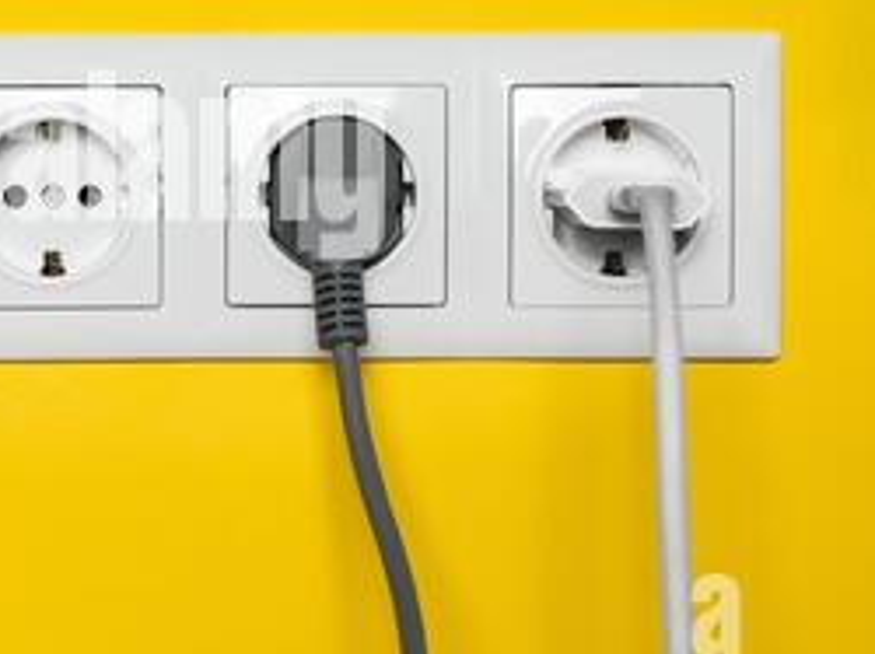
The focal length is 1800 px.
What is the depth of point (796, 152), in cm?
45.9
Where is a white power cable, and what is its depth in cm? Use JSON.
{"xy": [670, 431], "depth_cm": 41.9}
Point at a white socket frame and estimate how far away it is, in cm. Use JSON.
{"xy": [183, 190], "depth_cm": 45.3}
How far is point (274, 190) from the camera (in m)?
0.452
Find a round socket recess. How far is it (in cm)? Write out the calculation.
Location: (603, 173)
Endpoints: (575, 271), (649, 117)
Size in pixels = √((649 − 575)² + (271 − 117)²) = 171 px
Actual size ≈ 4.3 cm
Depth = focal length × actual size ÷ size in pixels = 1800 × 4.3 ÷ 171 = 45.3 cm
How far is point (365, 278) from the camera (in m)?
0.454
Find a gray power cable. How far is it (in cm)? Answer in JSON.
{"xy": [337, 250], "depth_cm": 45.3}
